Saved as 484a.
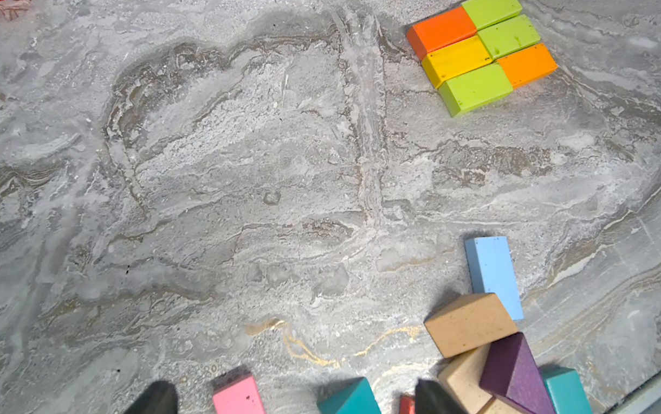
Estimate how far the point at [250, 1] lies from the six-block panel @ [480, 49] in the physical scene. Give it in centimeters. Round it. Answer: That's roughly 22 centimetres.
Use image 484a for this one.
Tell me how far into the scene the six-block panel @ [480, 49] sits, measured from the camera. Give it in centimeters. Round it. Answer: 35 centimetres, roughly.
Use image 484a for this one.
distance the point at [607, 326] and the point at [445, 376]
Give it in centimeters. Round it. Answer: Roughly 15 centimetres.
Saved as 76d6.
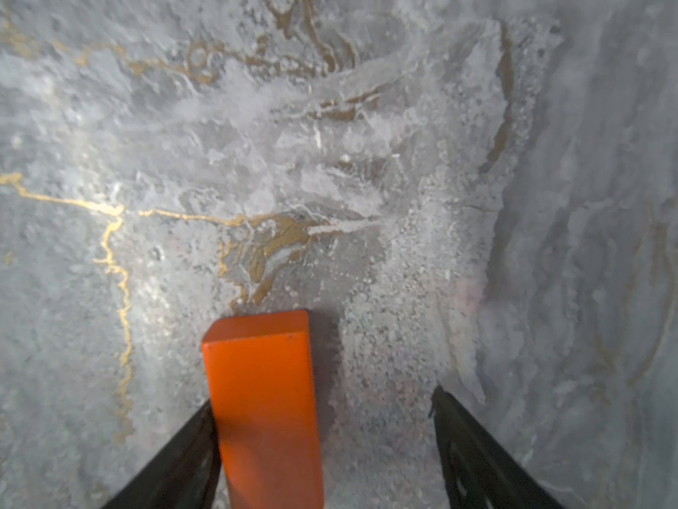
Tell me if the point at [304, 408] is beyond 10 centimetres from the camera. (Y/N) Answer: N
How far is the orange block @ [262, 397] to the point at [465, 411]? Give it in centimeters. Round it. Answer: Close to 6 centimetres.
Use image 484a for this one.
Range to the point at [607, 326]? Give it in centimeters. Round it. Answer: Maybe 32 centimetres.
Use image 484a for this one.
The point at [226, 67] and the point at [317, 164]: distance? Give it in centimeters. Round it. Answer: approx 11 centimetres
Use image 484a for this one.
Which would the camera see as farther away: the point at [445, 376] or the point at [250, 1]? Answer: The point at [250, 1], by depth.
